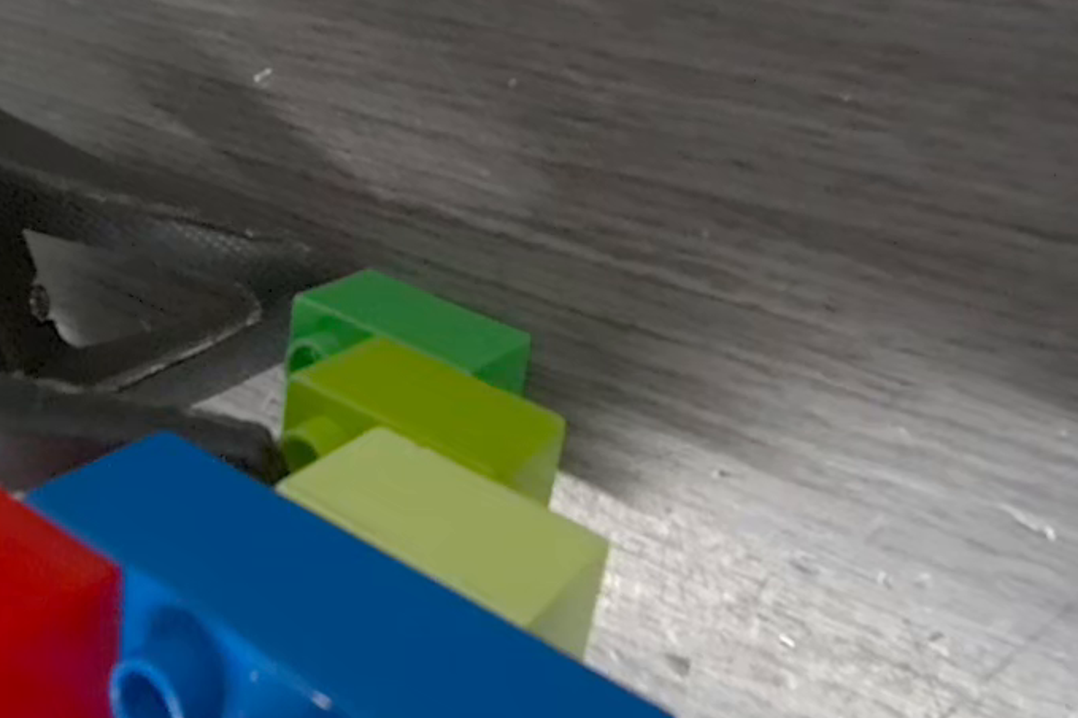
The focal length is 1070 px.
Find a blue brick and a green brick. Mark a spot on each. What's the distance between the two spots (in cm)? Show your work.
Blue brick: pixel (308, 666), depth ≈ 8.9 cm
Green brick: pixel (456, 526), depth ≈ 11.4 cm
Difference across the image ≈ 1.2 cm
Depth difference = 11.4 − 8.9 = 2.5 cm
Distance = √(difference across the image² + depth difference²) = √(1.2² + 2.5²) = 2.8 cm
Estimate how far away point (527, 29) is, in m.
0.15
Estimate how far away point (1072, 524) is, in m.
0.13
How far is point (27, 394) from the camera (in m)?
0.12
